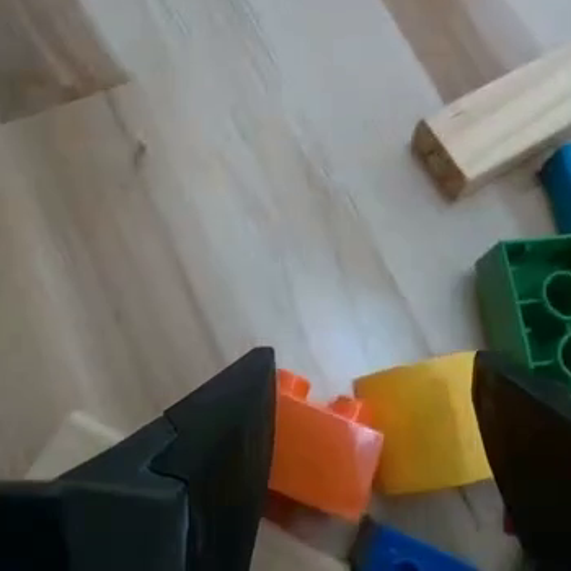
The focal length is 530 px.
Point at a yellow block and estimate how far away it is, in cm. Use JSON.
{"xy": [415, 397], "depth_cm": 12.7}
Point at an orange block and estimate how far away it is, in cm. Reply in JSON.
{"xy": [328, 446], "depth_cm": 11.2}
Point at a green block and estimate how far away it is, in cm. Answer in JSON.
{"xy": [553, 296], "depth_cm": 14.2}
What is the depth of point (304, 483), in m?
0.109
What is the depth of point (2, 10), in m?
0.168
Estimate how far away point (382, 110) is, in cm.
17.1
